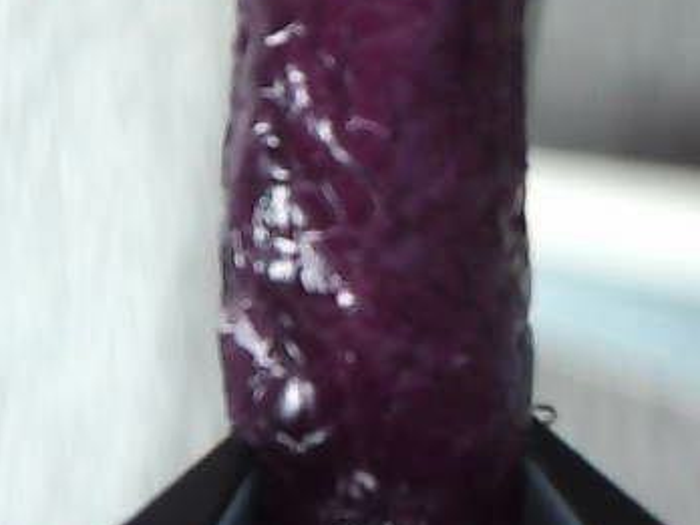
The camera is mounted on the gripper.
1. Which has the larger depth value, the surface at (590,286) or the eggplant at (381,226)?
surface at (590,286)
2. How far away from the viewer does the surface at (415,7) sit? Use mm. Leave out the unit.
93
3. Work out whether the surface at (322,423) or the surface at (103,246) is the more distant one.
surface at (103,246)
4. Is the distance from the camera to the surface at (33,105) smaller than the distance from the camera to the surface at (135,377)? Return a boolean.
False
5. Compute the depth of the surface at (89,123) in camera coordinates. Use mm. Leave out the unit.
557
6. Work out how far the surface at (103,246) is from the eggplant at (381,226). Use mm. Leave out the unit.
462
